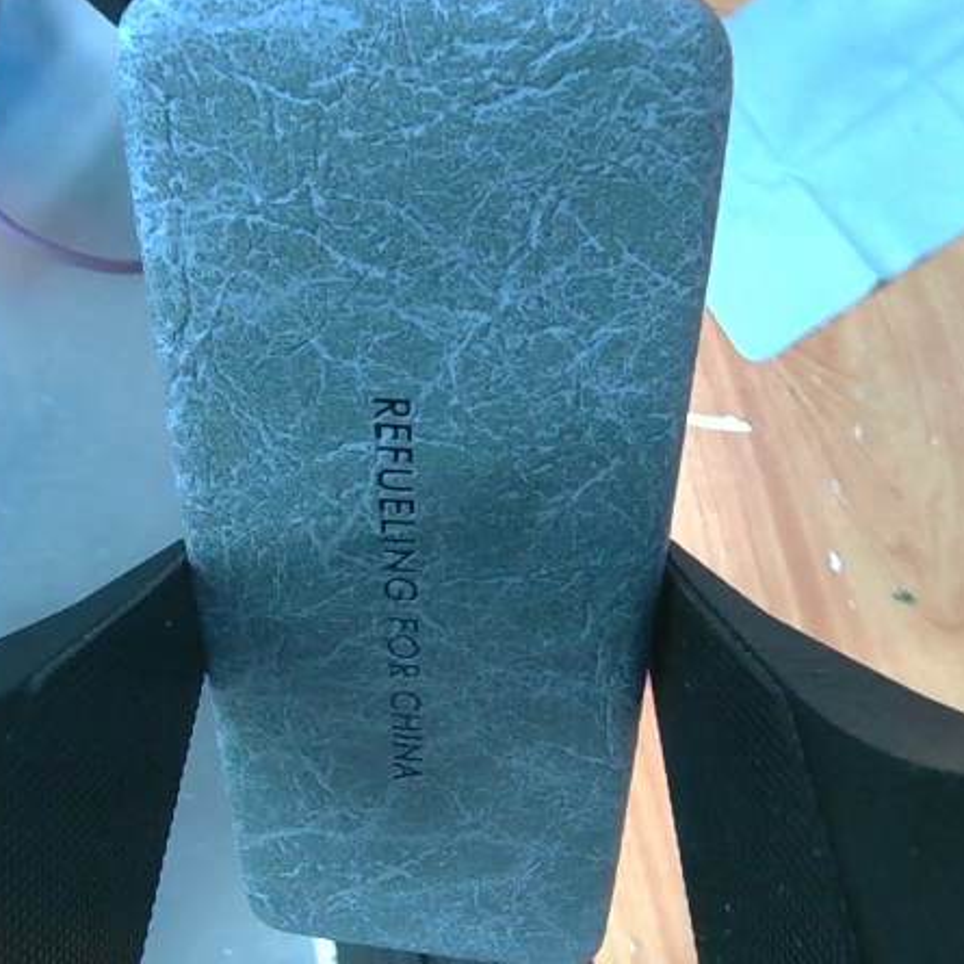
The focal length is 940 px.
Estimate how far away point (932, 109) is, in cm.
33.4
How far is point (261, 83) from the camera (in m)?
0.10
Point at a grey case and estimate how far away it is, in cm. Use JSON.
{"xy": [425, 146], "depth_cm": 9.6}
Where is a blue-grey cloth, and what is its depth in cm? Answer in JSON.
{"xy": [904, 120], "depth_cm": 33.9}
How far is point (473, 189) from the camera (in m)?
0.10
